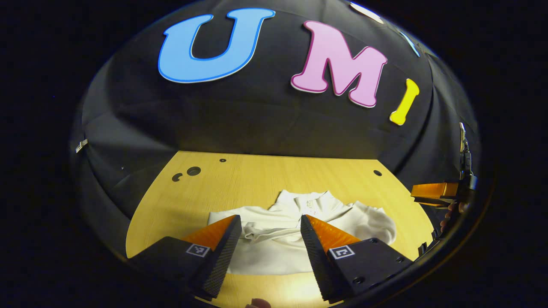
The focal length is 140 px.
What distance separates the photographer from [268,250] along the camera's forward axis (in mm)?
245

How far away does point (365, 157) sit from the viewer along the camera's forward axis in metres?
0.635

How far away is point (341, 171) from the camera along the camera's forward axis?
0.534 meters

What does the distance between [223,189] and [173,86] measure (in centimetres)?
39.8

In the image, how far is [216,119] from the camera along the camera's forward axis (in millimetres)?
397

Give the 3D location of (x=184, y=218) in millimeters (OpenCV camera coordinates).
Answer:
(-228, 179, 266)

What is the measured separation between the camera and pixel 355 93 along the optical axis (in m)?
0.360

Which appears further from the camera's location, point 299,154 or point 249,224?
point 299,154

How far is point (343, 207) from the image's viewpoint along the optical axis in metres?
0.351

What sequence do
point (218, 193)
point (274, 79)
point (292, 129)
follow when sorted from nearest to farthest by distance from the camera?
point (274, 79), point (218, 193), point (292, 129)

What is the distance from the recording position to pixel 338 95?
1.203ft

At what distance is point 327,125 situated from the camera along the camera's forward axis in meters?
0.459

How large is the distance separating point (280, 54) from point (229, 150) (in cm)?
42.3

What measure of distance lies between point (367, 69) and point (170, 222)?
0.801 meters

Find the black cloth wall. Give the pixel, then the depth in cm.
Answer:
(257,115), 41.1 cm

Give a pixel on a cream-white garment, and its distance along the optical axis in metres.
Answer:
(274, 244), 0.264 metres

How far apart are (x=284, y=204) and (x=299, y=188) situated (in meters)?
0.107

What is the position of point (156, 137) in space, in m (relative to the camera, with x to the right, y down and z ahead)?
(-0.466, -0.089, 0.394)

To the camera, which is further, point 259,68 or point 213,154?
point 213,154

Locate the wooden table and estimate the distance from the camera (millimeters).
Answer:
(257, 179), 451 millimeters
